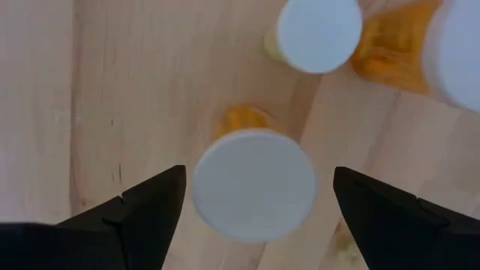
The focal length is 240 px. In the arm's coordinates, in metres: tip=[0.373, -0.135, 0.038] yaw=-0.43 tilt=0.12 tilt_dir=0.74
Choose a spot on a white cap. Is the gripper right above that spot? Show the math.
White cap: at (256, 182)
Spot straight below the gripper: (264, 179)
Error right in the picture ≈ -0.006 m
Error up in the picture ≈ 0.007 m
Picture right, in the arm's axes = (cos(yaw), sin(yaw)) = (cos(-0.43), sin(-0.43)) = (0.909, -0.417)
Picture up, in the arm's axes = (-sin(yaw), cos(yaw)) = (0.417, 0.909)
Move = error right × picture right + error up × picture up = -0.006 × (0.909, -0.417) + 0.007 × (0.417, 0.909) = (-0.003, 0.009) m
Goal = tip + move = (0.373, -0.135) + (-0.003, 0.009) = (0.370, -0.126) m
Distance to move = √((-0.003)² + 0.009²) = 0.009 m
Lined up (within 0.02 m)? 0.009 < 0.02, so yes
